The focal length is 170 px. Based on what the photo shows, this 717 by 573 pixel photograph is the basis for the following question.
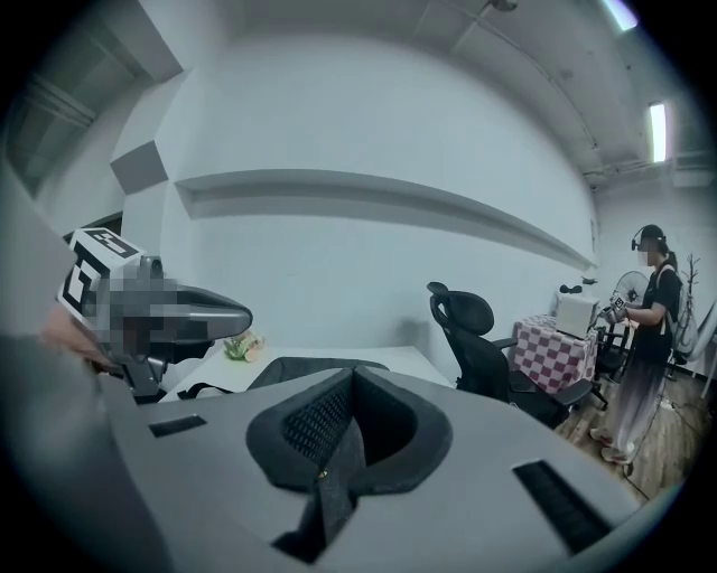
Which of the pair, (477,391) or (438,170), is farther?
(438,170)

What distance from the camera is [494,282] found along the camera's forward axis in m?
1.007

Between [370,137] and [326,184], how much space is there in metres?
0.292

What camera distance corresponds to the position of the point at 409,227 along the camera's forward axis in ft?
2.772

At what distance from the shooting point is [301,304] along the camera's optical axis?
2.592ft

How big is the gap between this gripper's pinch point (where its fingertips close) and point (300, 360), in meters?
0.368

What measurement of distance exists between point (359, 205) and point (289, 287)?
519mm

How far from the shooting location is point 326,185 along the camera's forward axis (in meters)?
0.725

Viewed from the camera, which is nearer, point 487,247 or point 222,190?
point 222,190

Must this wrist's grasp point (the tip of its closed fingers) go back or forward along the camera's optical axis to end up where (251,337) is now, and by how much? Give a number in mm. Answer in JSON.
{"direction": "forward", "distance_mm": 404}

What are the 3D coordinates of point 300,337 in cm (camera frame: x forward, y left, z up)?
(80.5, 28.1, -26.7)

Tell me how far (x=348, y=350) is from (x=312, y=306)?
284 millimetres

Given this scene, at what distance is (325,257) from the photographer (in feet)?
2.582

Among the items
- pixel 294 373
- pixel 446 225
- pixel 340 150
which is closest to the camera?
pixel 294 373

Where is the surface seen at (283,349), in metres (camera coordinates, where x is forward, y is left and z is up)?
(0.612, 0.286, -0.258)

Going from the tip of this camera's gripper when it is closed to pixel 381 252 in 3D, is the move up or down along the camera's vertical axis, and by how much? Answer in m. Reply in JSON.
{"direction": "up", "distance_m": 0.213}

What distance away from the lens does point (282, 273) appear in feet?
2.489

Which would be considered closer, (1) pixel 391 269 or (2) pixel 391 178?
(2) pixel 391 178

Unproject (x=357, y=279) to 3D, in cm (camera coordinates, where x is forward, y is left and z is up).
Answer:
(82.6, -0.6, 2.5)

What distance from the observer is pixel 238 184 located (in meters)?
0.628

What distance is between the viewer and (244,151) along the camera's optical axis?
0.520 metres

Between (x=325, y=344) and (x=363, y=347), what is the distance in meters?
0.203

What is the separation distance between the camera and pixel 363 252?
0.817 meters

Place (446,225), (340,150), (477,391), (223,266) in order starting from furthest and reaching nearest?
(446,225), (223,266), (340,150), (477,391)

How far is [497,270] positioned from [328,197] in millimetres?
1213

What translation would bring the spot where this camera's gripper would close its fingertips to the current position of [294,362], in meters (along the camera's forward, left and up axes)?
(0.303, 0.159, -0.153)

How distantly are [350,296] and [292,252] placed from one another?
34.5cm
